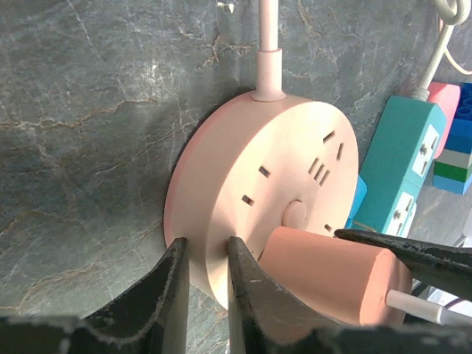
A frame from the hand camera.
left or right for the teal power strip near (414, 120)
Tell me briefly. Right, no doubt.
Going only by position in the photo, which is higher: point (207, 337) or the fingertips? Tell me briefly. In the photo, the fingertips appear higher than point (207, 337).
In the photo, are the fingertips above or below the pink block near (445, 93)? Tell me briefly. In the photo, the fingertips are below the pink block near (445, 93).
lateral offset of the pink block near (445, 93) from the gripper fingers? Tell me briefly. I'd say 19.3 centimetres right.
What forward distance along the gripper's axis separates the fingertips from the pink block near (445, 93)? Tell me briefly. About 18.0 centimetres, forward only.
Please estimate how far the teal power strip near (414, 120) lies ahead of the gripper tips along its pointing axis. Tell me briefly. 12.5 centimetres from the fingertips.
